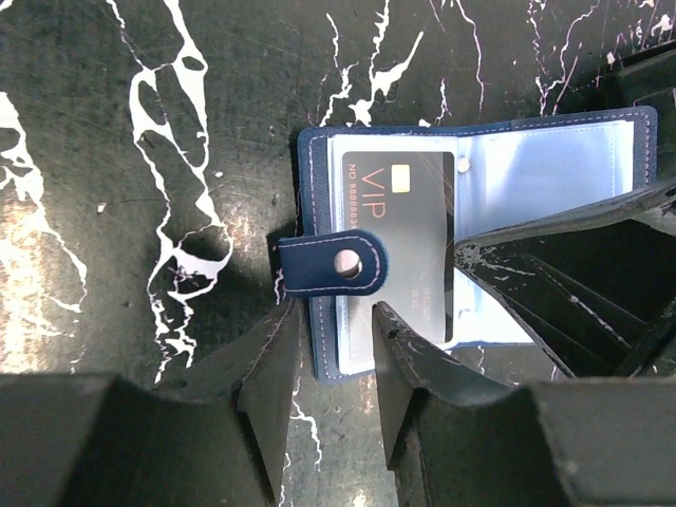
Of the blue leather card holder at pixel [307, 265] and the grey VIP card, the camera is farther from the grey VIP card.
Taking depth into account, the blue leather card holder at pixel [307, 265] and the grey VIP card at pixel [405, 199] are 52 millimetres apart.
